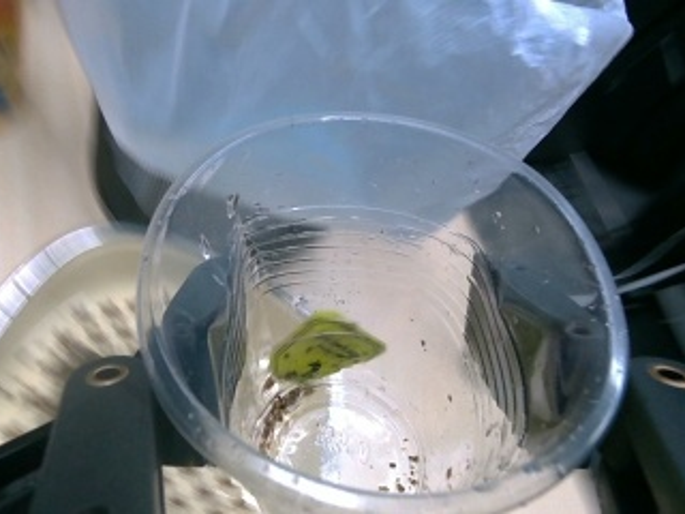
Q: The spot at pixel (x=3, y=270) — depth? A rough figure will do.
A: 11 inches
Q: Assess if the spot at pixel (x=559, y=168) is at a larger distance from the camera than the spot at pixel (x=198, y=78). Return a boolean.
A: true
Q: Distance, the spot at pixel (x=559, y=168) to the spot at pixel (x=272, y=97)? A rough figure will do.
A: 91 inches
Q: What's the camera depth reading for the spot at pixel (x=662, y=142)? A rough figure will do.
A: 75 inches
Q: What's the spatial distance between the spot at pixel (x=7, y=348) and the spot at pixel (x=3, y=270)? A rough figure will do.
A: 5 inches
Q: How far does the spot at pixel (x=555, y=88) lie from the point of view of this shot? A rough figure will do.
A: 7 inches
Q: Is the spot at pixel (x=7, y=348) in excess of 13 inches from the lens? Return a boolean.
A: false
